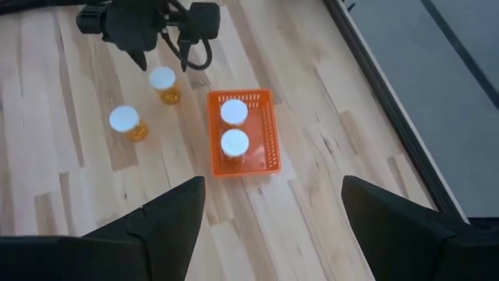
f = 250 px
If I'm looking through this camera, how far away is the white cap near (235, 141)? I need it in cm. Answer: Approximately 40.6 centimetres.
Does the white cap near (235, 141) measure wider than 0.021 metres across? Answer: yes
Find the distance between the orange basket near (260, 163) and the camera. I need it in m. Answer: About 0.465 metres from the camera.
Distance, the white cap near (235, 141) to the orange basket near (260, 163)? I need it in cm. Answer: Straight line: 8.4 centimetres.
